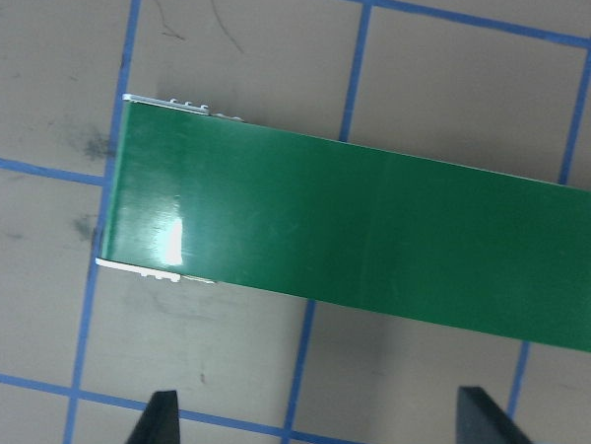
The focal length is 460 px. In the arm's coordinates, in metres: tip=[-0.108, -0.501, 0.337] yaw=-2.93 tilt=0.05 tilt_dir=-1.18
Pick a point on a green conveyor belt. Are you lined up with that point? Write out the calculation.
Green conveyor belt: at (222, 199)
Spot straight below the gripper: (294, 281)
Error right in the image ≈ -0.067 m
Error up in the image ≈ 0.077 m
Image right, in the arm's axes = (cos(yaw), sin(yaw)) = (cos(-2.93), sin(-2.93)) = (-0.978, -0.210)
Image up, in the arm's axes = (-sin(yaw), cos(yaw)) = (0.210, -0.978)
Move = error right × image right + error up × image up = -0.067 × (-0.978, -0.210) + 0.077 × (0.210, -0.978) = (0.082, -0.061) m
New position = tip + move = (-0.108, -0.501) + (0.082, -0.061) = (-0.026, -0.562) m
Distance to move = √(0.082² + (-0.061)²) = 0.102 m
Lined up (within 0.02 m)? 0.102 ≥ 0.02, so no
